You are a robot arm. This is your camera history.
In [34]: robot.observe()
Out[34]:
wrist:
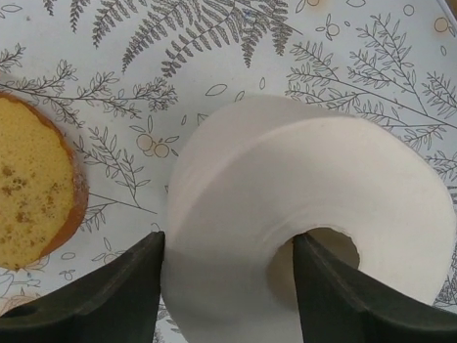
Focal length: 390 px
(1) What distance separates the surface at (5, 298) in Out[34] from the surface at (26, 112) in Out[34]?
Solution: 4.9 inches
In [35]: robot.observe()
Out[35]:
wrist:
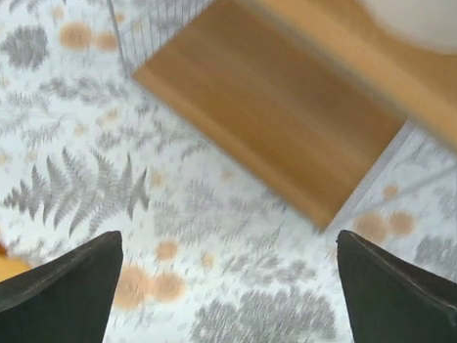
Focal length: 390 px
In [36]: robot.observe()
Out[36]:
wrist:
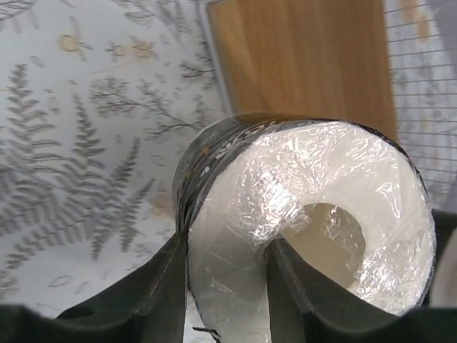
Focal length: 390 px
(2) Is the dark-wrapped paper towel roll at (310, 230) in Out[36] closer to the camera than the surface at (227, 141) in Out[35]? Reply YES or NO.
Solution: YES
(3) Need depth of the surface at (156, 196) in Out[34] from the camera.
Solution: 8.9 inches
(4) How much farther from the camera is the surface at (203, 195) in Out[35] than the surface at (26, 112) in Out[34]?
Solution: 9.9 inches
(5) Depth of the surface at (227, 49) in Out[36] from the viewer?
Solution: 10.0 inches
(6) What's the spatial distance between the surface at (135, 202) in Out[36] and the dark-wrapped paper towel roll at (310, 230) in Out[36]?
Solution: 5.1 inches
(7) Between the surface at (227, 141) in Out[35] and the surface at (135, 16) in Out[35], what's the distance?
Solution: 8.3 inches
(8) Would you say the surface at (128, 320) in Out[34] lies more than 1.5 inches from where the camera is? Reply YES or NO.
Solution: YES
